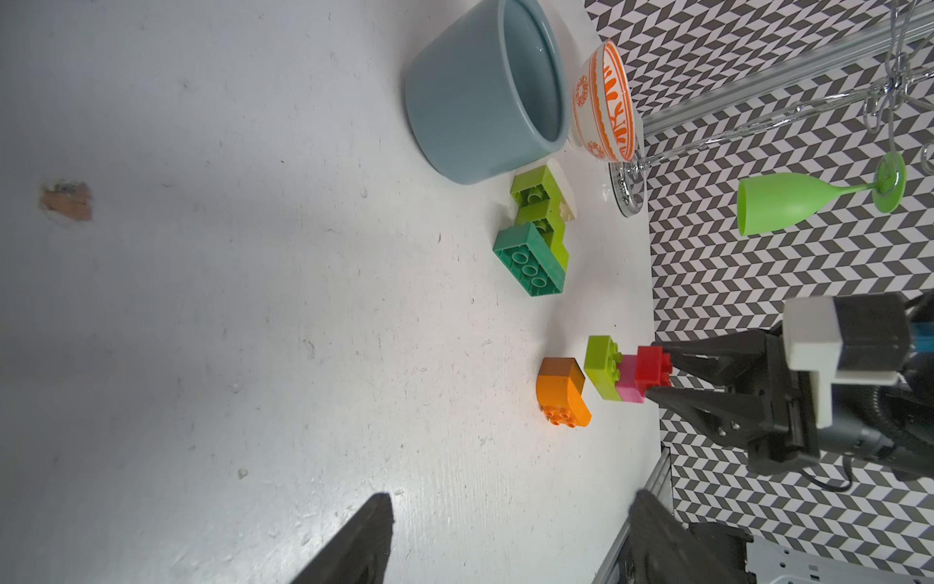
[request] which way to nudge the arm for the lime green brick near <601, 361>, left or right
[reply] I'd say right.
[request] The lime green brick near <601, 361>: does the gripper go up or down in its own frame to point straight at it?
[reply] It's down.
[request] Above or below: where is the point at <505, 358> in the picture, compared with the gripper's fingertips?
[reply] In the picture, the point at <505, 358> is above the gripper's fingertips.
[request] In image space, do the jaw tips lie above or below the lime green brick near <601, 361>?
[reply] In the image, the jaw tips are below the lime green brick near <601, 361>.
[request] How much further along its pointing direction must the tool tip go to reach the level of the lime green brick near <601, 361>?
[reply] It's 0.177 meters.
